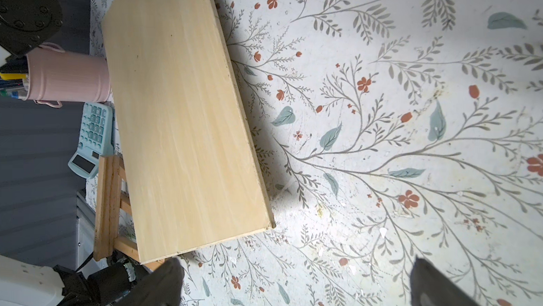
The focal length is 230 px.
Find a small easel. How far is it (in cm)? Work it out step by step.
Pixel: (113, 199)
Edge pixels: (116, 249), (118, 155)
Apparent size = √((118 - 116)² + (249 - 155)²) = 94 px
True size ≈ 17.5 cm
Depth = focal length · true size / apparent size = 230 · 17.5 / 94 = 42.8 cm
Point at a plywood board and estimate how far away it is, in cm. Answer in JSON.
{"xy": [200, 202], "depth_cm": 30.0}
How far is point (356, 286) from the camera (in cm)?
23.9
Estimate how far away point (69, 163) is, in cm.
51.8
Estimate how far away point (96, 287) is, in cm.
42.3
